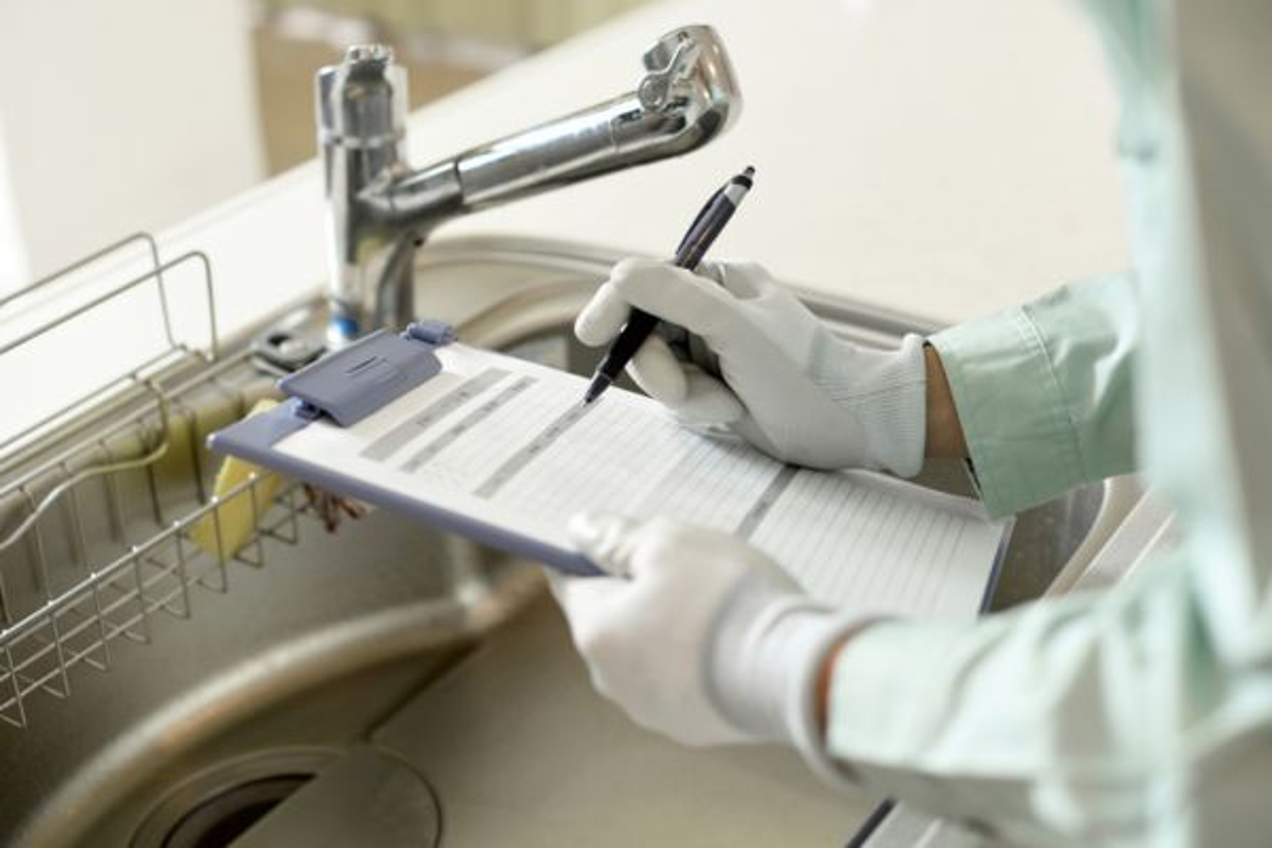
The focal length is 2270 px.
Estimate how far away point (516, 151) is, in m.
1.05
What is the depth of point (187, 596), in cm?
106.8
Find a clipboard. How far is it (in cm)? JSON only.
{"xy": [598, 469], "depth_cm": 94.4}
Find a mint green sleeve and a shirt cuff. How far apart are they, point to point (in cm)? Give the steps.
Mint green sleeve: pixel (1046, 391), depth ≈ 98.1 cm
Shirt cuff: pixel (1010, 410), depth ≈ 99.4 cm
Difference in the image plane ≈ 1.6 cm
Depth difference = 99.4 − 98.1 = 1.3 cm
Total distance = √(difference in the image plane² + depth difference²) = √(1.6² + 1.3²) = 2.1 cm
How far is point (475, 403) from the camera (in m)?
0.98
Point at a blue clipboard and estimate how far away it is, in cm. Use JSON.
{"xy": [352, 403], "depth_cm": 95.0}
